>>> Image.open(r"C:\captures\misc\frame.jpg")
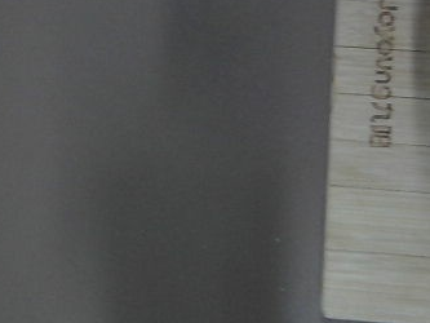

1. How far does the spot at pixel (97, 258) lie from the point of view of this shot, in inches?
It's roughly 13.0 inches from the lens.
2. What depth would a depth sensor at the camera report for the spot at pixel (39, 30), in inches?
12.7 inches.
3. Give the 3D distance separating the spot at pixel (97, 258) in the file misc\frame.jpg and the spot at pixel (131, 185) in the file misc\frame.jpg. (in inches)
Best guess: 1.7 inches.
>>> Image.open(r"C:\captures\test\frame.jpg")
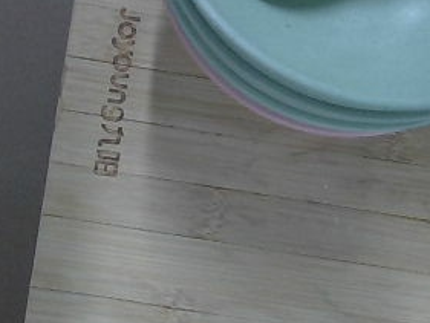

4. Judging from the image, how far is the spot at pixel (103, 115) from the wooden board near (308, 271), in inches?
Just about 4.3 inches.
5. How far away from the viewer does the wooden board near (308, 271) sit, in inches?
11.8 inches from the camera.
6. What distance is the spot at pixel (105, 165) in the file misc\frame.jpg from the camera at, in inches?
12.7 inches.
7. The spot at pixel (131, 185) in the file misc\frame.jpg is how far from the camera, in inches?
Maybe 12.7 inches.
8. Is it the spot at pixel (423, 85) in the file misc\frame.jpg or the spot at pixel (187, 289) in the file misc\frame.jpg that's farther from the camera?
The spot at pixel (187, 289) in the file misc\frame.jpg, by depth.
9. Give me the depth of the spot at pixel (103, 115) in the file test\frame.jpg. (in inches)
Estimated at 11.6 inches.
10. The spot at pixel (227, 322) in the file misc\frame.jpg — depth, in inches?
Somewhere near 12.6 inches.
